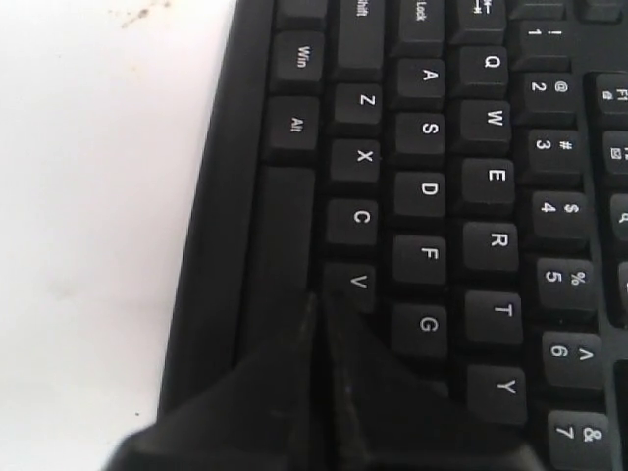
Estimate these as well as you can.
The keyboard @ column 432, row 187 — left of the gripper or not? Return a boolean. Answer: False
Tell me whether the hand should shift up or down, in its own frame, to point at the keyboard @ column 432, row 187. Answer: In the gripper frame, the vertical direction toward the keyboard @ column 432, row 187 is up.
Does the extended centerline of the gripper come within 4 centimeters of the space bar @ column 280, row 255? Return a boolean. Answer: True
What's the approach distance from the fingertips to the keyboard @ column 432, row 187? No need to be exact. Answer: Moving straight along its axis, the tool tip reaches the level of the keyboard @ column 432, row 187 after 3 centimeters.
